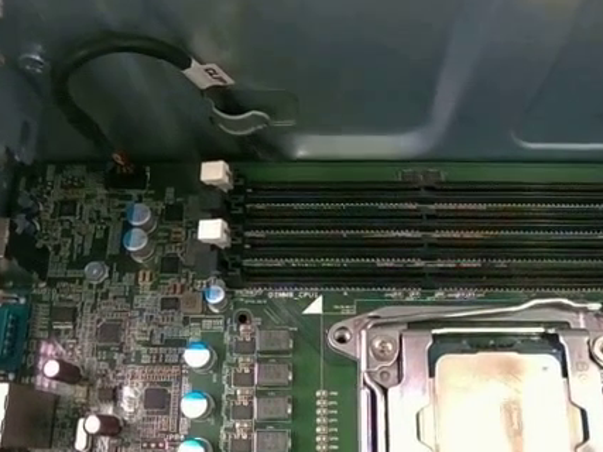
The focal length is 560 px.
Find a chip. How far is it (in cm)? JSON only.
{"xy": [273, 442], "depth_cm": 16.5}
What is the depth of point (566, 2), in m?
0.130
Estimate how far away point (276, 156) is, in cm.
19.7
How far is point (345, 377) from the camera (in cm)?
17.6
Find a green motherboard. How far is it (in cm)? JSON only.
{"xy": [126, 322], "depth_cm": 18.1}
